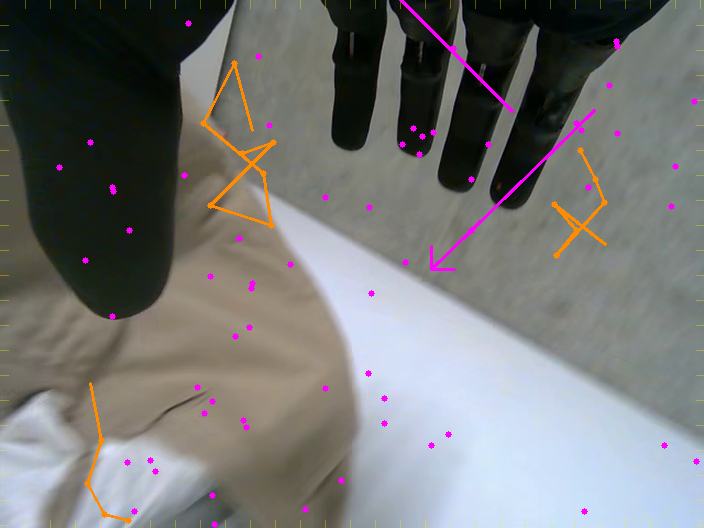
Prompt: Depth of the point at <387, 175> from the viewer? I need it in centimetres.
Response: 75.1 cm

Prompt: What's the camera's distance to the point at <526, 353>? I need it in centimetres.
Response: 62.5 cm

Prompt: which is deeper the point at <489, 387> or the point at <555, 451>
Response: the point at <489, 387>

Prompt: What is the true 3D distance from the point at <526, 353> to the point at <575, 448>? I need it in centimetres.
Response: 19.1 cm

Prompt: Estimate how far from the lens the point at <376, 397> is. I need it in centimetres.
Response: 40.2 cm

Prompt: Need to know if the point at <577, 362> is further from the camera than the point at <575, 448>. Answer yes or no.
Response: yes

